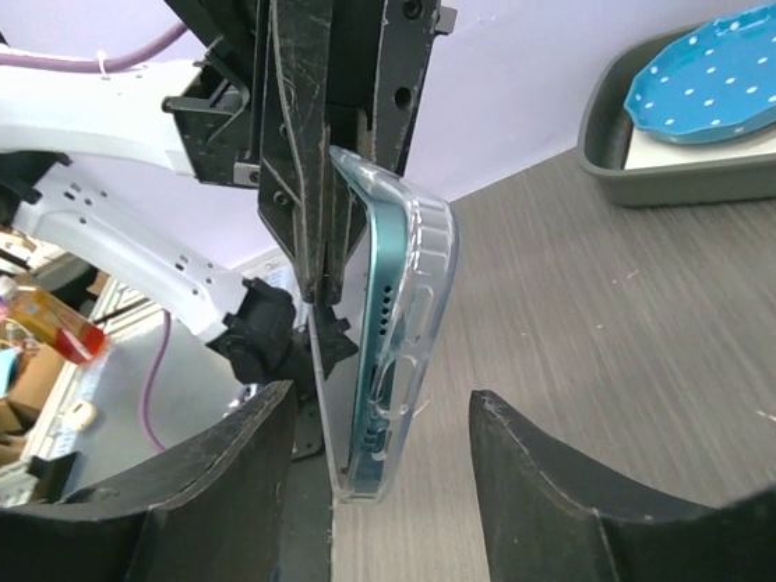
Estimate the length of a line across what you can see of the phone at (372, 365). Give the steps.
Actual span ≈ 7.5 cm
Opposite edges: (354, 500), (398, 178)
Span in pixels = √((398 − 354)² + (500 − 178)²) = 325 px
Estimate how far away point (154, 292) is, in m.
0.499
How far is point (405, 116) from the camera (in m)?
0.211
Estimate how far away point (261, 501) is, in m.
0.115
